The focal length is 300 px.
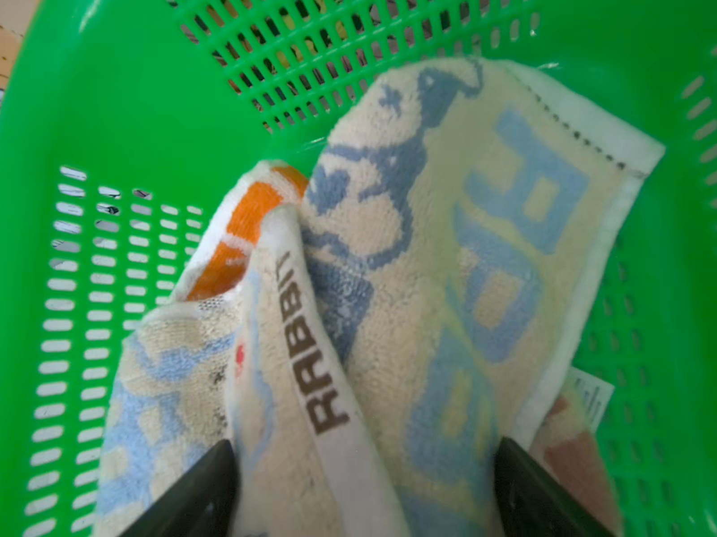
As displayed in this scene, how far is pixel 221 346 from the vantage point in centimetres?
10.5

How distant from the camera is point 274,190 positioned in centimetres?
12.4

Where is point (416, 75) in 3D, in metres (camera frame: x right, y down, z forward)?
(0.017, -0.050, 0.087)

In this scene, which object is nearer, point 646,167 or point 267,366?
point 267,366

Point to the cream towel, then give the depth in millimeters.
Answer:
(407,278), 78 millimeters

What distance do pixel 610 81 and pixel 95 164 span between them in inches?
8.30

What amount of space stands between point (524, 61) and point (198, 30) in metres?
0.134

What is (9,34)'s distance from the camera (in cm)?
14.8

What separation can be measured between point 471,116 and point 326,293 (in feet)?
0.221

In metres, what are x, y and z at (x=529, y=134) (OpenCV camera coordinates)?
(0.058, -0.042, 0.103)

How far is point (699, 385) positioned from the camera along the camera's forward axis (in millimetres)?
95

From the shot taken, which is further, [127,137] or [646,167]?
[127,137]

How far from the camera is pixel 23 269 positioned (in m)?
0.111

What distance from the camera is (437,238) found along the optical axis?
0.082m

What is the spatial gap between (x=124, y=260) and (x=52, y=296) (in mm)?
27

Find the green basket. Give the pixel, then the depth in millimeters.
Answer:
(82, 117), 126 millimeters

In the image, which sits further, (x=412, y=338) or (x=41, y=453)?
(x=41, y=453)

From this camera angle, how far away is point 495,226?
9.4cm

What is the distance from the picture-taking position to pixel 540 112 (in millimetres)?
107
